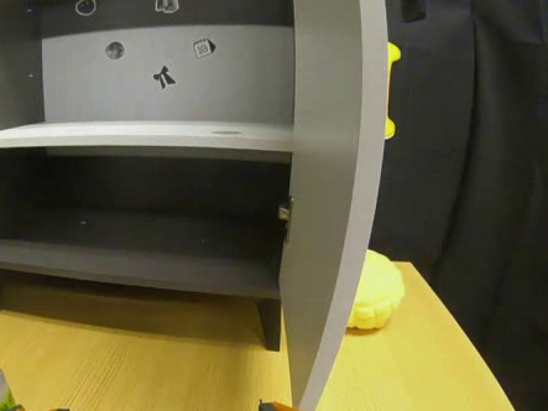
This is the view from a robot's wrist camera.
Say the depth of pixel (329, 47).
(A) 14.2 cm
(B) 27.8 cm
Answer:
B
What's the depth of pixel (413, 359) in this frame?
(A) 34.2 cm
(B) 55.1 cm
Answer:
B
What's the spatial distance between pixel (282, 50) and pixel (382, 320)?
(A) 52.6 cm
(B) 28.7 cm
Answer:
A
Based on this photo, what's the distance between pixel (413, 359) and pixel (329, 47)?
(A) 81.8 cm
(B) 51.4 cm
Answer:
B
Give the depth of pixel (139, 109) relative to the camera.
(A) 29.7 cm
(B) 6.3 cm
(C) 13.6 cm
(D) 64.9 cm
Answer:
D
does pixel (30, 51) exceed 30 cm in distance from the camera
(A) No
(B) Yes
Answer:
B
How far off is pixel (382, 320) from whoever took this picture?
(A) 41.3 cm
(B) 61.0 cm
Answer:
B
